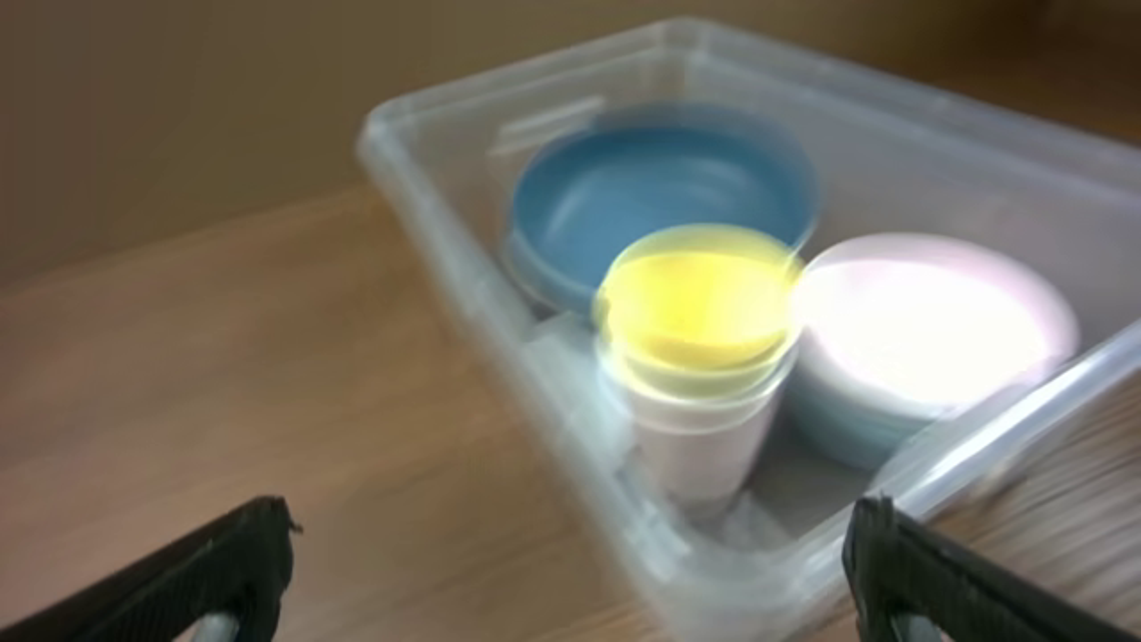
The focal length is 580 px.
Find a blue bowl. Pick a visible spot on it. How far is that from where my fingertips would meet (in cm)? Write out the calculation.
Where the fingertips would meet: at (565, 526), depth ≈ 9.5 cm
Blue bowl: at (671, 163), depth ≈ 43.9 cm
Ahead = object depth - fingertip depth = 43.9 - 9.5 = 34.4 cm
Right of the fingertips ≈ 7.6 cm
Down from the fingertips ≈ -15.4 cm
Total distance = √(ahead² + right² + down²) = √(34.4² + 7.6² + (-15.4)²) = 38.4 cm
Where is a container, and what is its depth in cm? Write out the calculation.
Pixel: (956, 330)
Edges: (794, 388), (1024, 268)
Size in pixels = √((1024 - 794)² + (388 - 268)²) = 259 px
True size ≈ 13.0 cm
Depth = focal length · true size / size in pixels = 580 · 13.0 / 259 = 29.1 cm
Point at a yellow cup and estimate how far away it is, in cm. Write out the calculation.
Pixel: (696, 311)
Edges: (598, 296), (788, 296)
Size in pixels = 788 - 598 = 190 px
True size ≈ 7.4 cm
Depth = focal length · true size / size in pixels = 580 · 7.4 / 190 = 22.6 cm
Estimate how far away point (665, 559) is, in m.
0.15
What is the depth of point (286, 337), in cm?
43.6
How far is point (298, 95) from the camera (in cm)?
54.2
